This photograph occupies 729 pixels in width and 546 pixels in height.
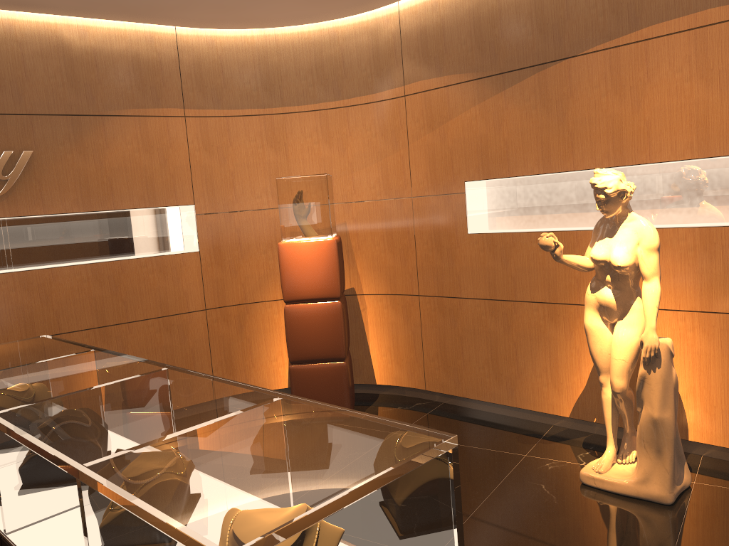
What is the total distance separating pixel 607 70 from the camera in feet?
13.2

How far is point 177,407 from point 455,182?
359 cm

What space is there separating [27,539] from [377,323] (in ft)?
13.4

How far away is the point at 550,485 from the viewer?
3.75 meters

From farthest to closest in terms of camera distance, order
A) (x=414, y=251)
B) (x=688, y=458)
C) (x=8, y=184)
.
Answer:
(x=414, y=251), (x=8, y=184), (x=688, y=458)

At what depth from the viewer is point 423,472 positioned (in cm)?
131

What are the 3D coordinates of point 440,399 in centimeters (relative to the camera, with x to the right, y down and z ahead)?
(65, 109, 543)

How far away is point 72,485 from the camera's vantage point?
1.40 meters

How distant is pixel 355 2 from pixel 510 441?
11.5 feet

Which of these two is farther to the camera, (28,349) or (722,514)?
(722,514)

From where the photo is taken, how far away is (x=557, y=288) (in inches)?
176

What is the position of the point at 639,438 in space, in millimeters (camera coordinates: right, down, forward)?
(1523, 916, 3494)

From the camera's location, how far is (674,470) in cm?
342

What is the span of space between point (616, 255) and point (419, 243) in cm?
208

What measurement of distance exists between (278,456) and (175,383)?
0.79m

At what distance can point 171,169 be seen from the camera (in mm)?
5308

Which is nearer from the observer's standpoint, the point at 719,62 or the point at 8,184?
the point at 719,62

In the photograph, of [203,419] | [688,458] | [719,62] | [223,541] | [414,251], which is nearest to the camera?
[223,541]

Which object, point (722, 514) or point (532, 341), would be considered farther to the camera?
point (532, 341)

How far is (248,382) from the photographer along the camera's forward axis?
5757mm

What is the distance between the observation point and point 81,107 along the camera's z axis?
4.88 meters

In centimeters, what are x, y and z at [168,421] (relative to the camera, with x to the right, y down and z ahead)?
(-51, 39, 163)

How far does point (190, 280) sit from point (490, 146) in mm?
2742
